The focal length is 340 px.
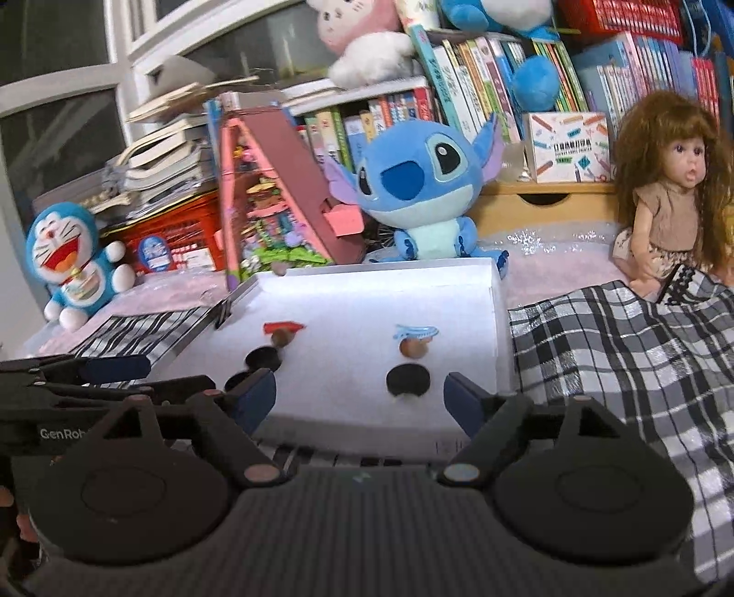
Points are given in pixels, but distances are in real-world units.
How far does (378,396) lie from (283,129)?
34.3cm

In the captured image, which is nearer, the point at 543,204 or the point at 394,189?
the point at 394,189

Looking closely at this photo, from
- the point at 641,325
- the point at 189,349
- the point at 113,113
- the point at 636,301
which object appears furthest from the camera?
the point at 113,113

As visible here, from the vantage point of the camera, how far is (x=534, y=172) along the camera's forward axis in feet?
1.282

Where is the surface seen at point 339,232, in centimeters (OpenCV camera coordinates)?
(-3.0, -7.4, 41.5)

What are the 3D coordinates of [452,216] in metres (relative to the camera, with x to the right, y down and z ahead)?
(0.095, -0.082, 0.352)

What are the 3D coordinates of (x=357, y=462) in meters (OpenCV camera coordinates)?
(-0.004, 0.105, 0.193)

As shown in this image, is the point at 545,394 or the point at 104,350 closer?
the point at 545,394

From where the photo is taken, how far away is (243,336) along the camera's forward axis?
1.131ft

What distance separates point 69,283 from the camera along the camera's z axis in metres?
0.474

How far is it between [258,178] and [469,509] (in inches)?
16.84

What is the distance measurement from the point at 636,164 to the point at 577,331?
0.228 metres

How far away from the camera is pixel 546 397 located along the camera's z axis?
0.644ft

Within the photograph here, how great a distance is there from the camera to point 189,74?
1.618 feet

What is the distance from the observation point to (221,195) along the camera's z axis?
38.6 cm

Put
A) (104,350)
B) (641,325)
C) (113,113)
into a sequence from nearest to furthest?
1. (641,325)
2. (104,350)
3. (113,113)

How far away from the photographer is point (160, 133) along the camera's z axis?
440mm

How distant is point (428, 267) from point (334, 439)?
218 mm

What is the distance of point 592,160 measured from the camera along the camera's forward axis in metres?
0.356

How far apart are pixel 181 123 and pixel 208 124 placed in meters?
0.045

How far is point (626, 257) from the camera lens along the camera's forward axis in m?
0.303

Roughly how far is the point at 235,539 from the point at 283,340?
28.4 centimetres

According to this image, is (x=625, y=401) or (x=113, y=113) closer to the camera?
(x=625, y=401)
